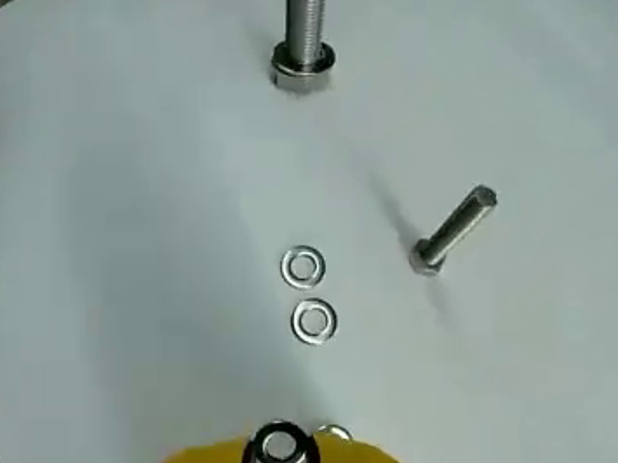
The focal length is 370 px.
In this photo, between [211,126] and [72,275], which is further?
[211,126]

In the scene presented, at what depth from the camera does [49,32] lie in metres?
0.244

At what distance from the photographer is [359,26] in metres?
0.244

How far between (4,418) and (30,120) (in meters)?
0.196

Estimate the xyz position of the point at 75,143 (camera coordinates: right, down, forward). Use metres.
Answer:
(-0.139, -0.058, 0.187)

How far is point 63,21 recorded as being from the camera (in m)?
0.250

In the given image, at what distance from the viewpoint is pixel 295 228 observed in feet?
0.563

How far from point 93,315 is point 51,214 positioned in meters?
0.068

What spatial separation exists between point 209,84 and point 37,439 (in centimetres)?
22.0

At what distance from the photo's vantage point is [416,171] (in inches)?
7.53

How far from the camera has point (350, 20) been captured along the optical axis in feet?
0.813

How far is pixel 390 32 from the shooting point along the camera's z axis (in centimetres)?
24.5

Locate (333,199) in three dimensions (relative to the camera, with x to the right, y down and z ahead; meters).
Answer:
(0.012, -0.016, 0.180)

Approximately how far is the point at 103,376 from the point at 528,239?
0.228m

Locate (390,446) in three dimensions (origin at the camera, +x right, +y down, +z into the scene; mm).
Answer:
(37, 89, 134)

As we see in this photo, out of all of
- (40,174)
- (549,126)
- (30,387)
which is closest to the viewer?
(30,387)

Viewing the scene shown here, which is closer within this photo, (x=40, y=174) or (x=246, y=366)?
(x=246, y=366)

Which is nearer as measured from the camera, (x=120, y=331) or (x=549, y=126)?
(x=120, y=331)

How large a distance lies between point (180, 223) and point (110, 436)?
0.346 ft

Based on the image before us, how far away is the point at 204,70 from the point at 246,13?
0.075m

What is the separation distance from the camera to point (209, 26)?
236mm

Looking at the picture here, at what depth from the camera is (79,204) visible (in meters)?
0.170

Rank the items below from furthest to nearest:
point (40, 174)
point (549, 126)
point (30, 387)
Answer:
point (549, 126) > point (40, 174) > point (30, 387)
